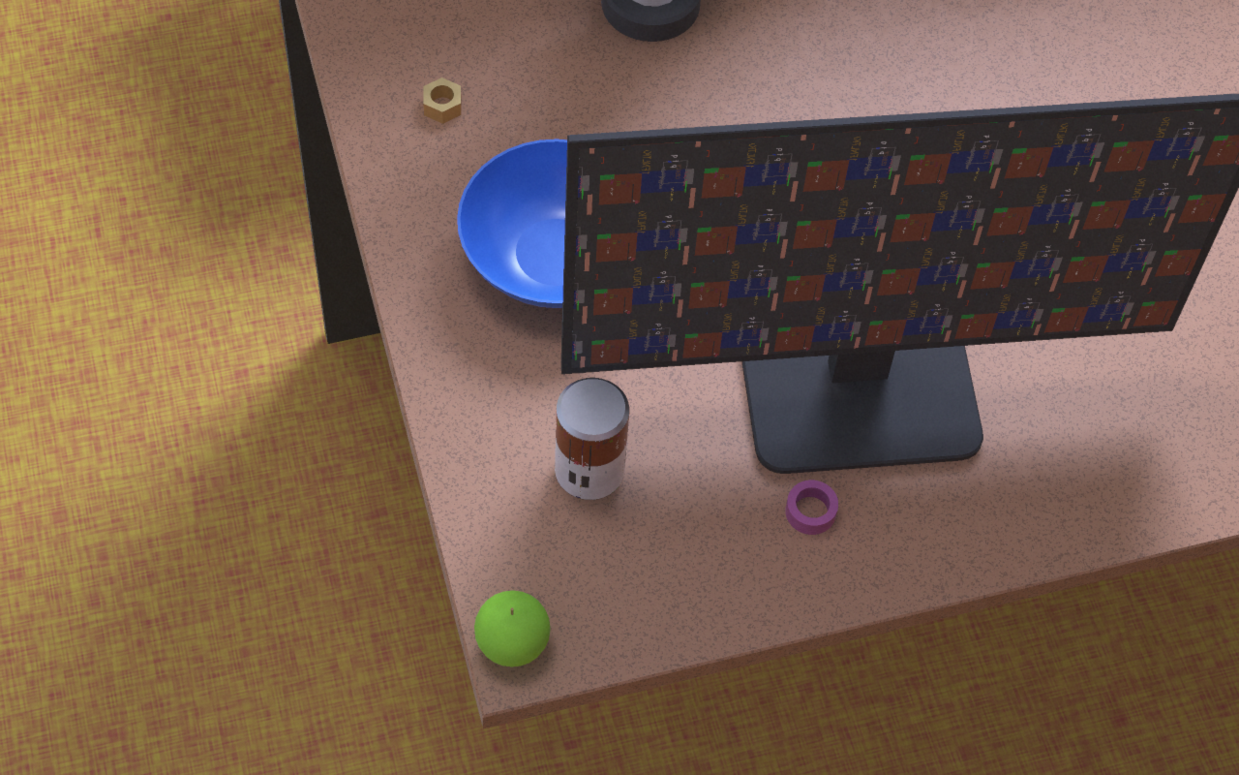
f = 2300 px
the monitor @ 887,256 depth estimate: 2.02 m
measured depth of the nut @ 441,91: 2.39 m
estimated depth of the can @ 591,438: 2.06 m
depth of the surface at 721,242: 1.97 m
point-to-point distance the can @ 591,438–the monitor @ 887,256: 0.31 m
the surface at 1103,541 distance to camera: 2.16 m
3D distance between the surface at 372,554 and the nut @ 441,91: 0.87 m
